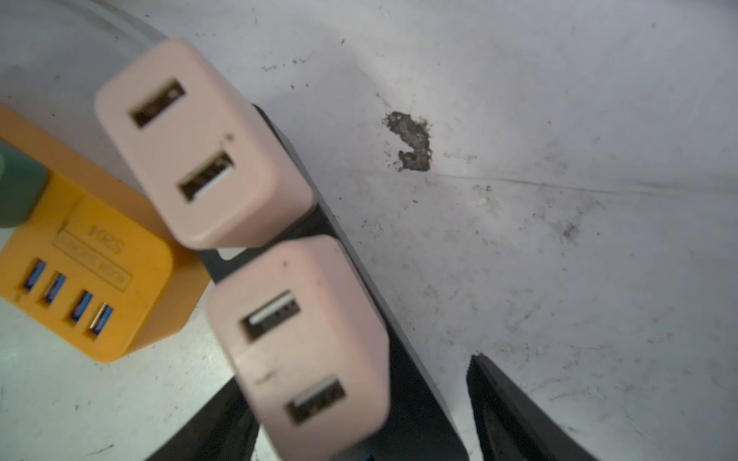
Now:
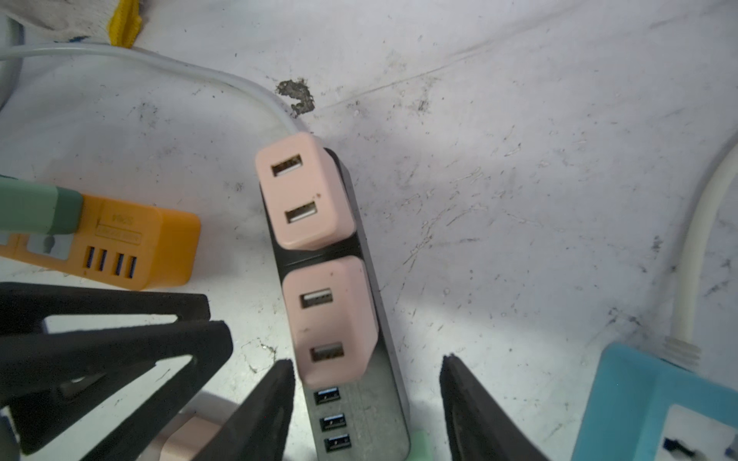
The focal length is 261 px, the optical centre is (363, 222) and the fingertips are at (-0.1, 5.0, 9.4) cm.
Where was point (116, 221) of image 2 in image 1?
[94, 237]
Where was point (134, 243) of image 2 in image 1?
[115, 285]
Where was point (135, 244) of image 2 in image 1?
[116, 287]
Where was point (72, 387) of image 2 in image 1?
out of view
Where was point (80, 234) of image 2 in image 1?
[28, 233]
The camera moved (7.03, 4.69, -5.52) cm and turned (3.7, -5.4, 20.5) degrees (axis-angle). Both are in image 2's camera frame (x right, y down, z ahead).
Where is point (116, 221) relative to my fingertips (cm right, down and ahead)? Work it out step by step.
Match in image 1: (94, 237)
Lens distortion: small
Corrected for the turn = (94, 237) rotated by (-3.7, 5.4, -20.5) degrees = (159, 335)
Disparity in y = 335 - 221 = 114 px
Pixels from centre = 335 - 222 = 113 px
Depth = (focal length × move down - pixels from centre × move ahead) / disparity = (261 × 4.69 - 113 × (-5.52)) / 114 = (1224.09 - (-623.76)) / 114 = 1847.85 / 114 = 16.2 cm
Right of the camera = (x - centre x) × depth / focal length = (116 - 363) × 16.2 / 261 = -15.3 cm
Down from the camera = (y - centre y) × depth / focal length = (221 - 222) × 16.2 / 261 = -0.1 cm
Offset = (right, down, depth) - fingertips = (-15.3, -0.1, 16.2) - (-0.1, 5.0, 9.4) = (-15.2, -5.1, 6.8) cm
Is that point where the fingertips would close? no
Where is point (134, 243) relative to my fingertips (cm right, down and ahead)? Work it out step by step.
Match in image 1: (115, 285)
Lens distortion: small
Corrected for the turn = (115, 285) rotated by (-3.7, 5.4, -20.5) degrees = (189, 373)
Disparity in y = 373 - 243 = 130 px
Pixels from centre = 373 - 222 = 151 px
Depth = (focal length × move down - pixels from centre × move ahead) / disparity = (261 × 4.69 - 151 × (-5.52)) / 130 = (1224.09 - (-833.52)) / 130 = 2057.61 / 130 = 15.8 cm
Right of the camera = (x - centre x) × depth / focal length = (134 - 363) × 15.8 / 261 = -13.9 cm
Down from the camera = (y - centre y) × depth / focal length = (243 - 222) × 15.8 / 261 = 1.3 cm
Offset = (right, down, depth) - fingertips = (-13.9, 1.3, 15.8) - (-0.1, 5.0, 9.4) = (-13.8, -3.7, 6.4) cm
Is that point where the fingertips would close? no
